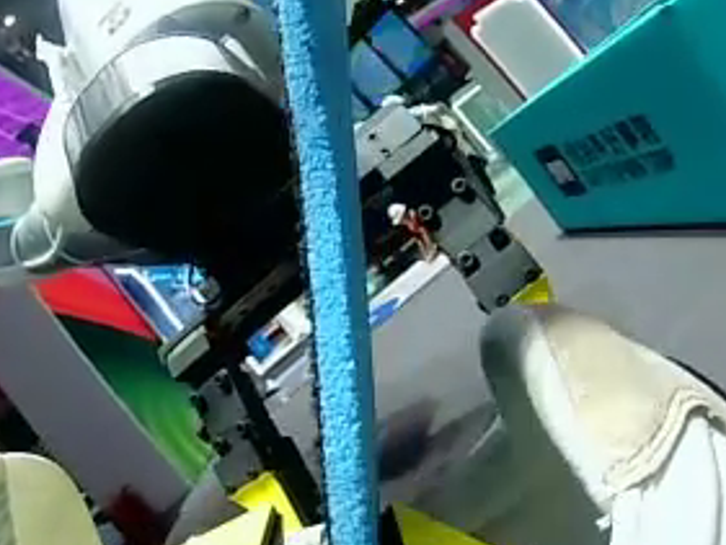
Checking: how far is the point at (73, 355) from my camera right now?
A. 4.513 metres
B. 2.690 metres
A
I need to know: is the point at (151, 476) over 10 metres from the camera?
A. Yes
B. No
B
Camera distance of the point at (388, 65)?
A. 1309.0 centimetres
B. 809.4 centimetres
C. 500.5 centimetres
B
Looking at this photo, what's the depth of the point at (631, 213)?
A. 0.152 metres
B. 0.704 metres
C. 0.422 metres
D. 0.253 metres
C
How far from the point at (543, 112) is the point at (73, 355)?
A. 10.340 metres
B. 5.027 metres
B
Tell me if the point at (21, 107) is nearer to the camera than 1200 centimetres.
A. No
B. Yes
B
